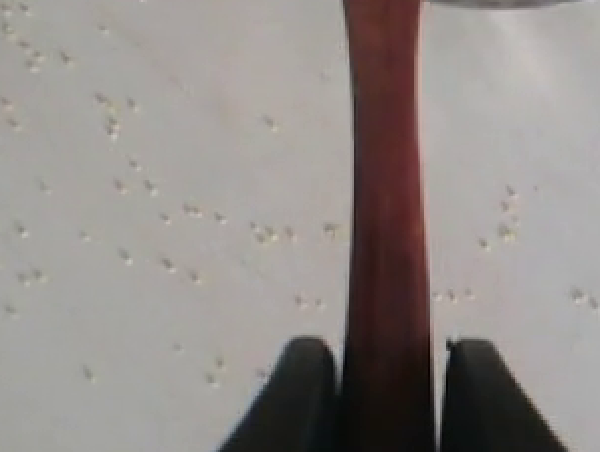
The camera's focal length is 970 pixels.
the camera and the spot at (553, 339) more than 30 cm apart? no
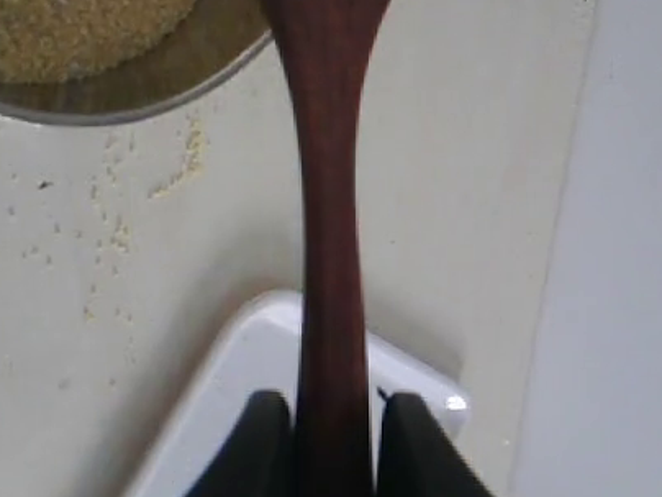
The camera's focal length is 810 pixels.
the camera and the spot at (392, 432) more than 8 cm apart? yes
